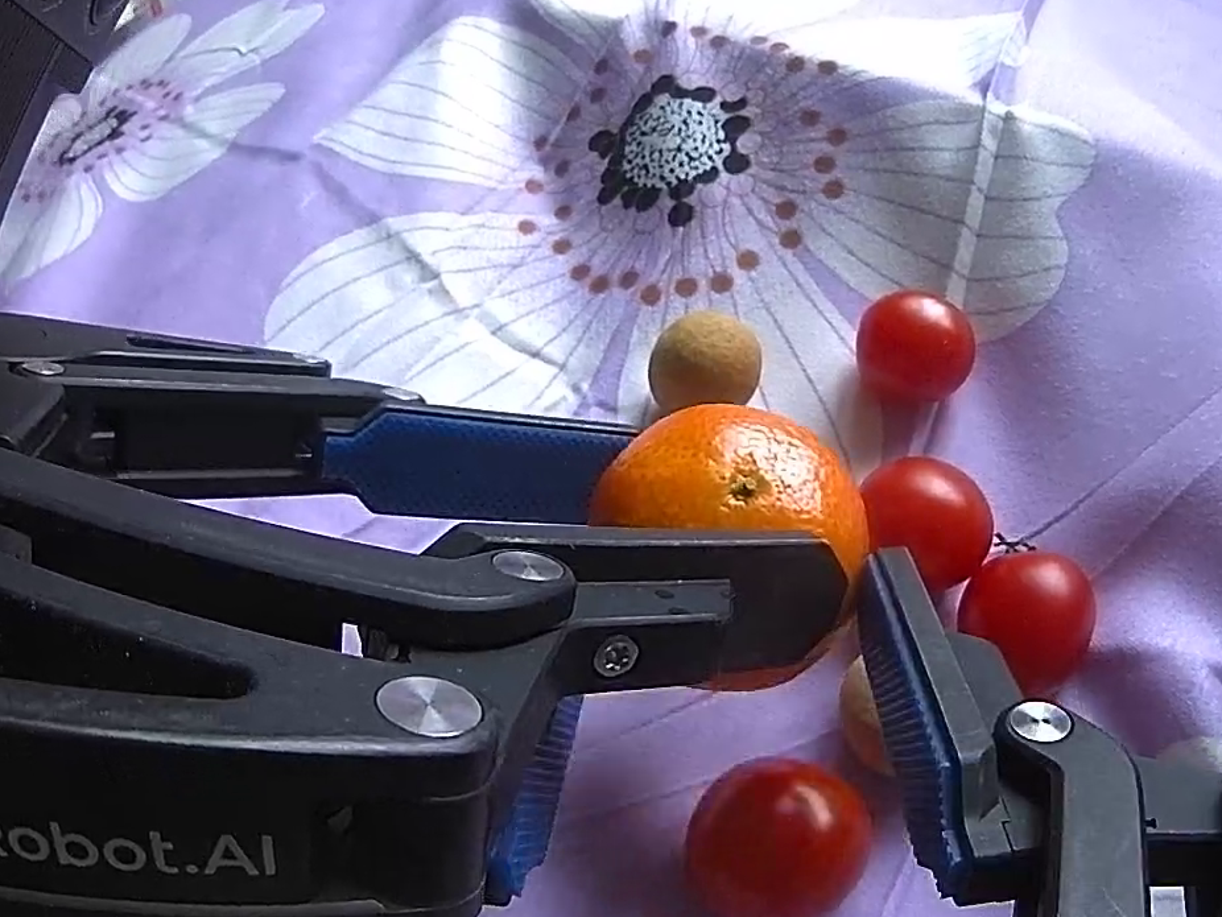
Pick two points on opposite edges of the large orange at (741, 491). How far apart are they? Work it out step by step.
Actual span ≈ 3.8 cm
Edges: (628, 445), (868, 543)
Span in pixels = √((868 − 628)² + (543 − 445)²) = 259 px
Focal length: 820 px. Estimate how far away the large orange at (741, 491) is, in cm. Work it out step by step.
Distance from the camera = focal length × actual span / span in pixels = 820 × 3.8 / 259 = 12.0 cm
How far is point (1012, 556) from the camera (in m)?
0.150
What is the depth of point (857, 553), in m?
0.115
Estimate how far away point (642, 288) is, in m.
0.218
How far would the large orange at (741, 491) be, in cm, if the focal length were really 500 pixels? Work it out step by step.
Distance from the camera = focal length × actual span / span in pixels = 500 × 3.8 / 259 = 7.3 cm
